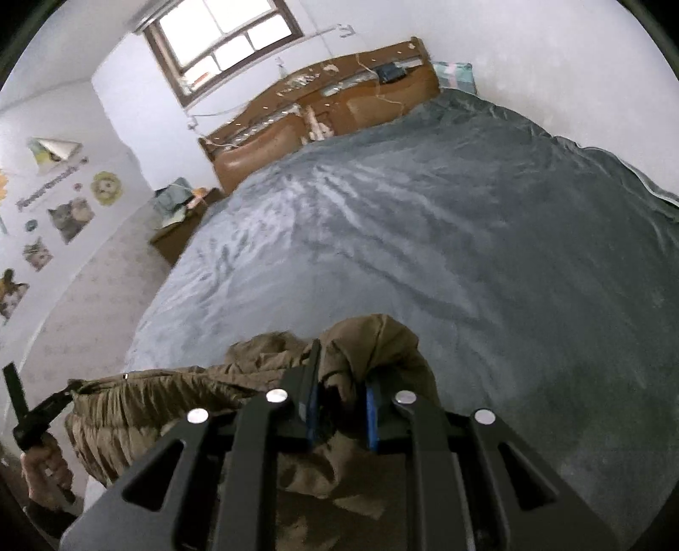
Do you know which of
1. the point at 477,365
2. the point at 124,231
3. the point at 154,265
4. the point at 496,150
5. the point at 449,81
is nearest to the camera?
the point at 477,365

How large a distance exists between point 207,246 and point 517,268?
4.181 feet

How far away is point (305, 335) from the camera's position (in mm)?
526

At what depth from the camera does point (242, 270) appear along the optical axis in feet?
2.799

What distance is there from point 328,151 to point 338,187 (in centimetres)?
51.7

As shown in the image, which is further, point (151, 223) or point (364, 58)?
point (151, 223)

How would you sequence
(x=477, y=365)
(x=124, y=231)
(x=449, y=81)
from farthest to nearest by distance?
(x=124, y=231) → (x=449, y=81) → (x=477, y=365)

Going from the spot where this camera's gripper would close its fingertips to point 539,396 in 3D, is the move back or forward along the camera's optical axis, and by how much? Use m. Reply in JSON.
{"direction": "forward", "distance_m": 0.119}

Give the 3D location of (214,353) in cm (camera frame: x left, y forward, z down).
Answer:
(32.5, 59.7, 19.1)

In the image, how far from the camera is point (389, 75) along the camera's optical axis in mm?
1340

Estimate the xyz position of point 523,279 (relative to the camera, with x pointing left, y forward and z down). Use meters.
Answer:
(-0.326, 0.383, 0.001)

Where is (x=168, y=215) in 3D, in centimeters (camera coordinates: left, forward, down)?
(151.6, 187.5, -56.0)

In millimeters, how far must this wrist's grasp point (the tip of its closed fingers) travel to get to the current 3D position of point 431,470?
84

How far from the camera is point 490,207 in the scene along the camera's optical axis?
1.788 feet

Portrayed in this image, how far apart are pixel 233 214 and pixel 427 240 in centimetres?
118.2

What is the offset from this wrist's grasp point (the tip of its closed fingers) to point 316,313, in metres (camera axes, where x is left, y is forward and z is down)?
(0.054, 0.432, 0.036)

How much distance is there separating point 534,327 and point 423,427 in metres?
0.378

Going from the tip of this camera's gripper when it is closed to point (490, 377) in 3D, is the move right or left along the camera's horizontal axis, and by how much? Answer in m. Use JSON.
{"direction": "right", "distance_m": 0.212}

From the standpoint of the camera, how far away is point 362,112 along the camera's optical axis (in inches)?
58.76

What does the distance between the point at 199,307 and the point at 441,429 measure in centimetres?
89.0

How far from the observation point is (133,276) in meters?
1.574

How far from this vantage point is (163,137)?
1.618m

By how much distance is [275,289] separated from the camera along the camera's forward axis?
691mm

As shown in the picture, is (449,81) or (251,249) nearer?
(251,249)

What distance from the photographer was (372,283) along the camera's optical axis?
0.558 m

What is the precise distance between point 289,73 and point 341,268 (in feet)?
5.618

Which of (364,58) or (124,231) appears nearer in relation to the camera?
(364,58)
